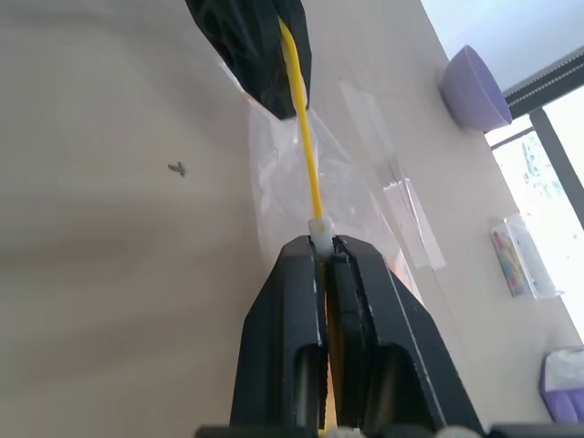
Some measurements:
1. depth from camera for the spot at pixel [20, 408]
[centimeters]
around 9.9 centimeters
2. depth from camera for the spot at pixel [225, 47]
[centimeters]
around 12.3 centimeters
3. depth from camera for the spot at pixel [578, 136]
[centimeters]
around 72.7 centimeters
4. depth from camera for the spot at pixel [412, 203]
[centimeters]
around 32.8 centimeters
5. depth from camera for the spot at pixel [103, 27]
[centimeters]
around 16.5 centimeters
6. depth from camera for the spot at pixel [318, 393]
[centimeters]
around 6.2 centimeters
